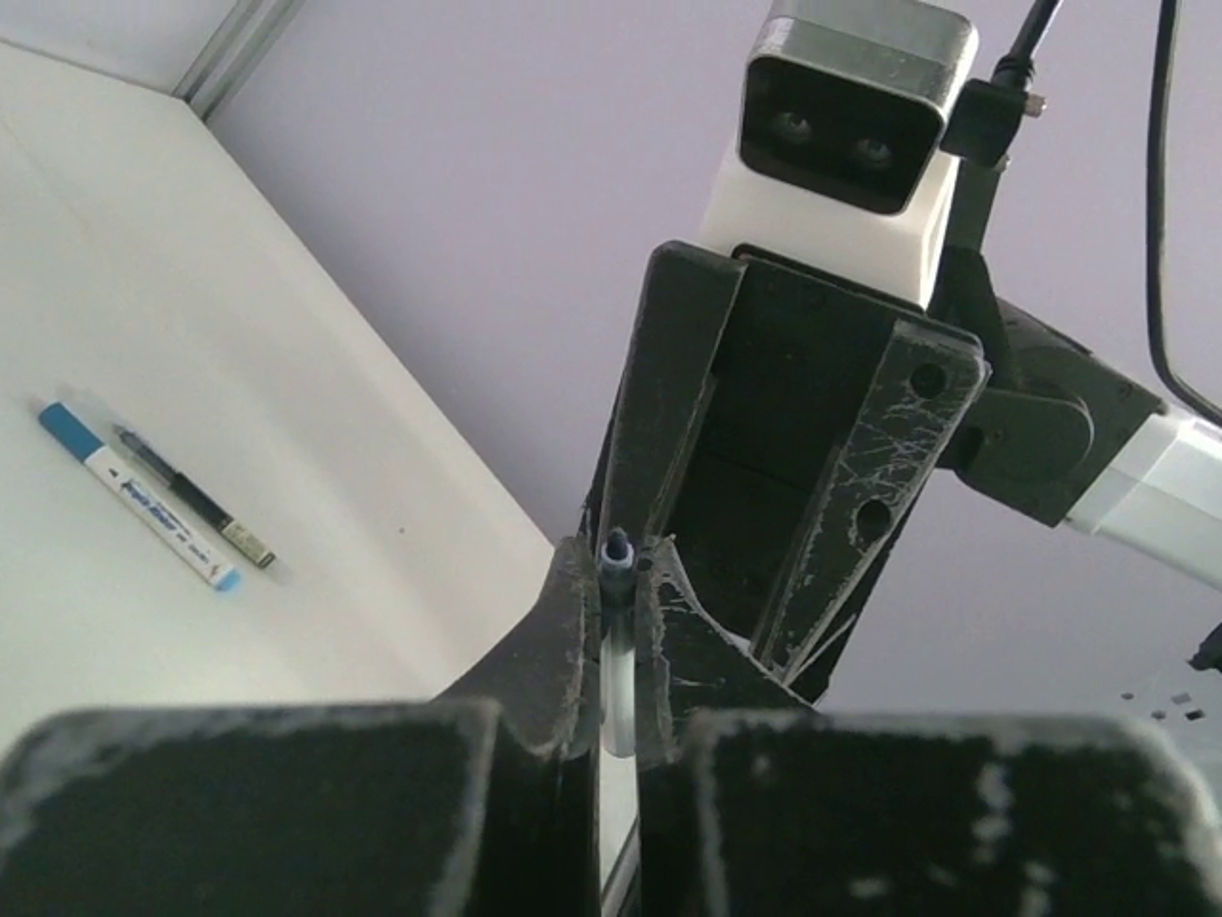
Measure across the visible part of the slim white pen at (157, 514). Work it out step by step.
True size ≈ 12.3 cm
Opposite edges: (45, 409), (234, 587)
Size in pixels = √((234 − 45)² + (587 − 409)²) = 260 px
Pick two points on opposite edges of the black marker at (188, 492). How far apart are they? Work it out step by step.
True size ≈ 10.3 cm
Opposite edges: (115, 429), (268, 562)
Size in pixels = √((268 − 115)² + (562 − 429)²) = 203 px
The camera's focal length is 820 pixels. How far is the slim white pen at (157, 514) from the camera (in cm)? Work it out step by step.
Depth = focal length × true size ÷ size in pixels = 820 × 12.3 ÷ 260 = 38.8 cm
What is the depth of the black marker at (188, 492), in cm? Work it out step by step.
Depth = focal length × true size ÷ size in pixels = 820 × 10.3 ÷ 203 = 41.6 cm
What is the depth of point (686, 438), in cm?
18.4
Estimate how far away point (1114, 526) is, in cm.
29.6
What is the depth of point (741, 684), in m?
0.085
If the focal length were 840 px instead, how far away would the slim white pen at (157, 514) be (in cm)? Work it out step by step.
Depth = focal length × true size ÷ size in pixels = 840 × 12.3 ÷ 260 = 39.7 cm
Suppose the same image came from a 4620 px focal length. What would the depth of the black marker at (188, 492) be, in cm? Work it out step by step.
Depth = focal length × true size ÷ size in pixels = 4620 × 10.3 ÷ 203 = 234.4 cm
